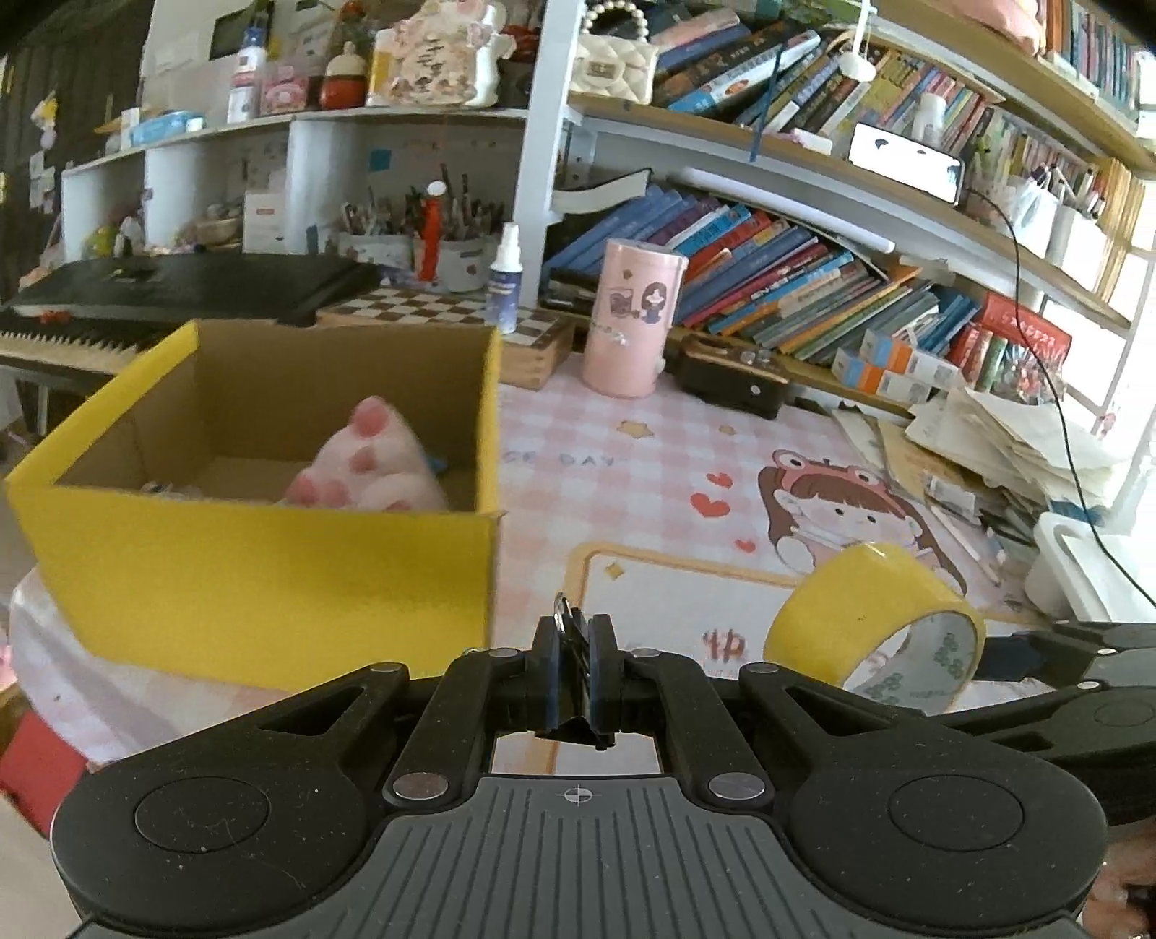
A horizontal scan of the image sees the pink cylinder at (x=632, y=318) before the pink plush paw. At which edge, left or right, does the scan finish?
left
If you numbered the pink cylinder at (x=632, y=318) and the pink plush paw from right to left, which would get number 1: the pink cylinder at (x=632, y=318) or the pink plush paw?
the pink cylinder
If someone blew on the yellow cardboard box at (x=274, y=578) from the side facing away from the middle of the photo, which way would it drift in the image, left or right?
right
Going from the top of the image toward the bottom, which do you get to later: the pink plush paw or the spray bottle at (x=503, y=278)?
the pink plush paw
